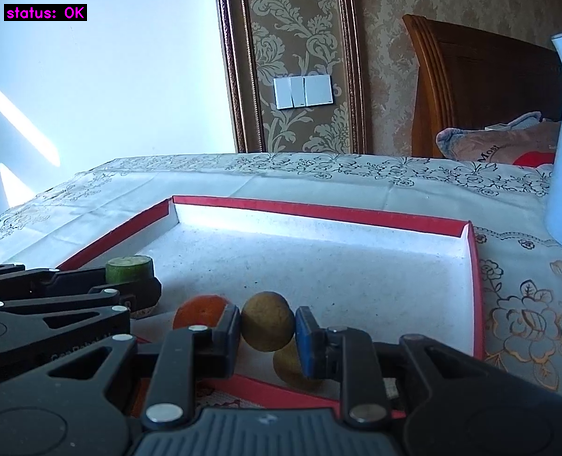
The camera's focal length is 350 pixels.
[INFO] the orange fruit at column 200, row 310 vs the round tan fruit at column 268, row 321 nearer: round tan fruit
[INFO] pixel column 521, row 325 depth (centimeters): 19.3
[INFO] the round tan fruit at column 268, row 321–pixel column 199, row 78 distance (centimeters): 90.2
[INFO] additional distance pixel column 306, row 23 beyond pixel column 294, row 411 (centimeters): 81.4
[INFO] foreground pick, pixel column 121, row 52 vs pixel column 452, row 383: pixel column 452, row 383
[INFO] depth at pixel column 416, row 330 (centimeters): 20.9
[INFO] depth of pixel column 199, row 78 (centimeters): 88.1
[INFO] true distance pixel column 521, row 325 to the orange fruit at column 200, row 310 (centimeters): 21.6
